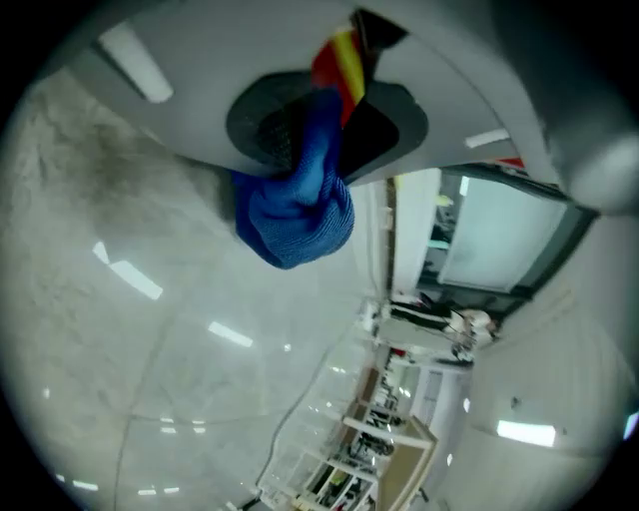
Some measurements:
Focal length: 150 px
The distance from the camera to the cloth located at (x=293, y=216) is nine centimetres.
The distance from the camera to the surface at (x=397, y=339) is two hundred twenty-four centimetres.
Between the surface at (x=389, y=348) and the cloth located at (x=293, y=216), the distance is three hundred eighty-seven centimetres.
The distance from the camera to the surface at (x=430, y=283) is one hundred ninety centimetres.
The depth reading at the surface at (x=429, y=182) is eighty-five centimetres.
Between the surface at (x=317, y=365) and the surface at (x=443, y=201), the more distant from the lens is the surface at (x=443, y=201).
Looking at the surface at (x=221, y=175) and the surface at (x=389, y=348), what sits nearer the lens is the surface at (x=221, y=175).
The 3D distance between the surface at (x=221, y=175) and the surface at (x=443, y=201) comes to one hundred forty-six centimetres.
